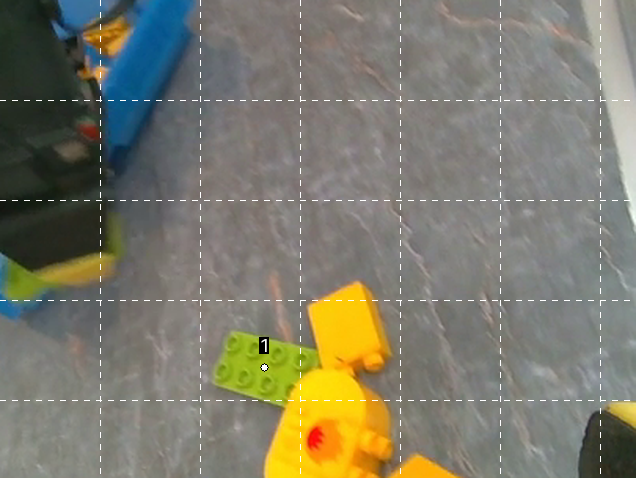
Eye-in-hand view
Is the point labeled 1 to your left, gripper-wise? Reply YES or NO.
YES
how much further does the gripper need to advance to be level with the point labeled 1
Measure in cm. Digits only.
18.8
